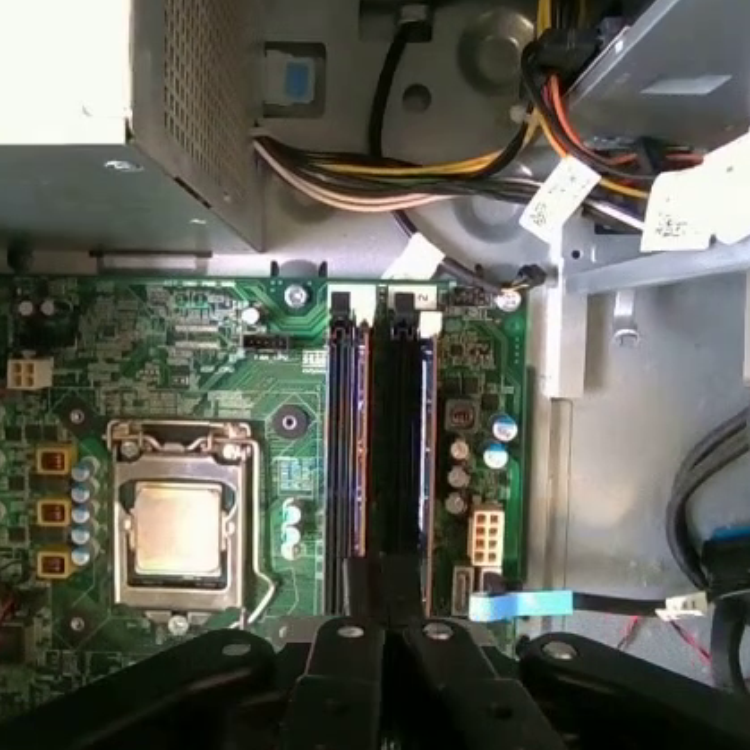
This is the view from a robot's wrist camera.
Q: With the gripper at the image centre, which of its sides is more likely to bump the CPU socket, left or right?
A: Left.
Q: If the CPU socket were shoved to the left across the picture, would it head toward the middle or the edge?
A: The edge.
